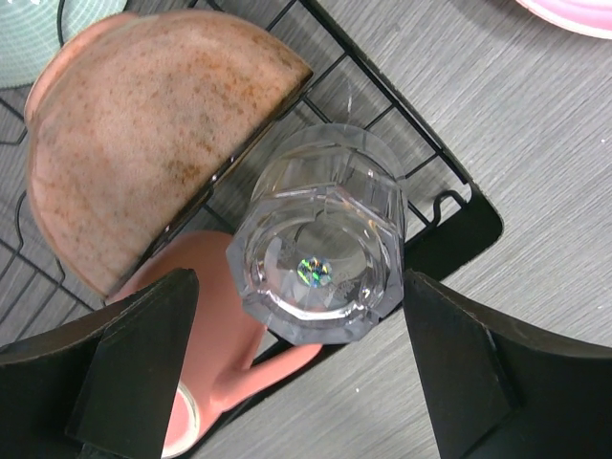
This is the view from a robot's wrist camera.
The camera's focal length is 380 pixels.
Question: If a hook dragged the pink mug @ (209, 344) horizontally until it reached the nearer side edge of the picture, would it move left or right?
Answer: Left.

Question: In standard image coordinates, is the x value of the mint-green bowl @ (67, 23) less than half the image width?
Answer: Yes.

